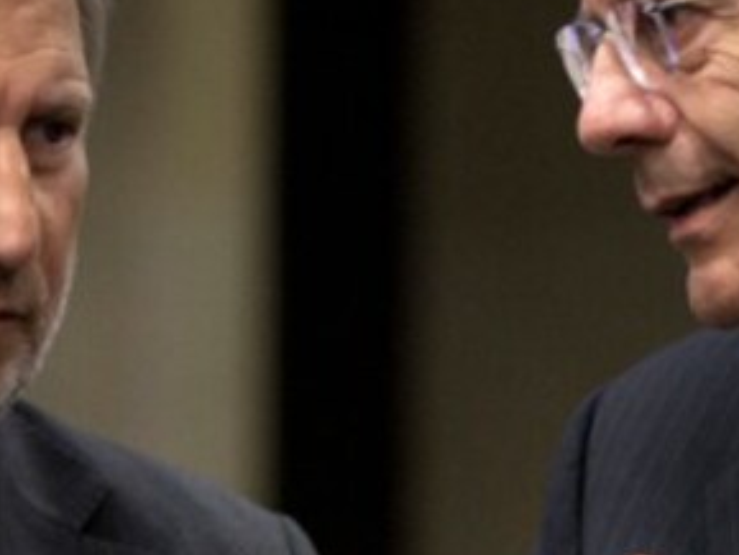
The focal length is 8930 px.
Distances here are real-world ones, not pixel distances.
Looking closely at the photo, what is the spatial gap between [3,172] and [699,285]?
0.60 m

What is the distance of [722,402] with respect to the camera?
785 centimetres

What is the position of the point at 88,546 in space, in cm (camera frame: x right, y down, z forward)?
(-24, 23, 749)

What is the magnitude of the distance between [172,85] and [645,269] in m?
1.37

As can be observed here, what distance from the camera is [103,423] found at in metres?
13.9

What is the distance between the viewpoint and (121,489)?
7.67m

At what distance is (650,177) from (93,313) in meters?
6.45

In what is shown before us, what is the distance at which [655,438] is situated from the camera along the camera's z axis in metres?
7.89

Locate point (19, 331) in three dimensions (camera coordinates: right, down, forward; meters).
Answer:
(-0.28, 0.04, 7.19)

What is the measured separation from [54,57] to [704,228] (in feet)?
1.81

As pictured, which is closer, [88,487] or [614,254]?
[88,487]

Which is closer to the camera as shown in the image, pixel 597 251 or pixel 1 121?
pixel 1 121

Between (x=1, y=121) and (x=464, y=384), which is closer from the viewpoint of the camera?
(x=1, y=121)

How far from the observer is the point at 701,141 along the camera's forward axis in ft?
23.9

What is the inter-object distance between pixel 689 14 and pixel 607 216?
773cm

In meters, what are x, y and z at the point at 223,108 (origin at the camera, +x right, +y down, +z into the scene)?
(-0.23, -0.26, 13.95)

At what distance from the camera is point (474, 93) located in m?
15.0

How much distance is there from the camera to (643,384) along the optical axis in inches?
317

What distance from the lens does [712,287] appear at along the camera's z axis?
729 cm

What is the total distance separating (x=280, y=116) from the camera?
14218 mm

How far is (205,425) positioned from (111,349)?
245mm
